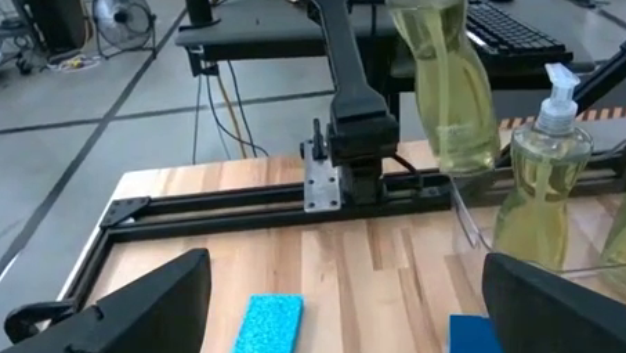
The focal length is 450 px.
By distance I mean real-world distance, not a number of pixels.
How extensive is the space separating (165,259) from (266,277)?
0.14 m

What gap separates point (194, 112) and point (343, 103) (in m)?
2.36

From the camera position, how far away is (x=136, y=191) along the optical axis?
71.3 cm

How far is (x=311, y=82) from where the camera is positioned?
2896 millimetres

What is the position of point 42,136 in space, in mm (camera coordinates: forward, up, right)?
(2721, 245, -1661)

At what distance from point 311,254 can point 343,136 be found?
156mm

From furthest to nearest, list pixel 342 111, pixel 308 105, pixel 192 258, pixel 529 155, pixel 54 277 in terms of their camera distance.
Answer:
1. pixel 308 105
2. pixel 54 277
3. pixel 342 111
4. pixel 529 155
5. pixel 192 258

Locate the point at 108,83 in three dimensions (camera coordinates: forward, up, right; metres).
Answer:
(3.252, 0.672, -1.487)

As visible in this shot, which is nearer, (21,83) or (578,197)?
(578,197)

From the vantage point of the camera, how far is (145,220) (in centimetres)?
63.9

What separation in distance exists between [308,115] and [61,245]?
4.562 feet

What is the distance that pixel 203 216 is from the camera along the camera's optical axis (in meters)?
0.63

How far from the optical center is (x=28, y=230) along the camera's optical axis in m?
1.99

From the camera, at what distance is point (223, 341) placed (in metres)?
0.47

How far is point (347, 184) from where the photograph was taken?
608 millimetres

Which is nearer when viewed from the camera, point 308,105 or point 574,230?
point 574,230

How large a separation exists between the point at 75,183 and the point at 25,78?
185.1 centimetres

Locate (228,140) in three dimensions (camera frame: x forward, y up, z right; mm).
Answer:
(2423, 193, -456)

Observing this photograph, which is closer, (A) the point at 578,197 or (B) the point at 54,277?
(A) the point at 578,197

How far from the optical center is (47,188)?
2.25 metres

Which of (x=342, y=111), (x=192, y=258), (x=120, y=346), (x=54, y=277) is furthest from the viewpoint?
(x=54, y=277)

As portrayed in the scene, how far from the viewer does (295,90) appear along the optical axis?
2832mm

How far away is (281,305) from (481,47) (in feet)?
1.90
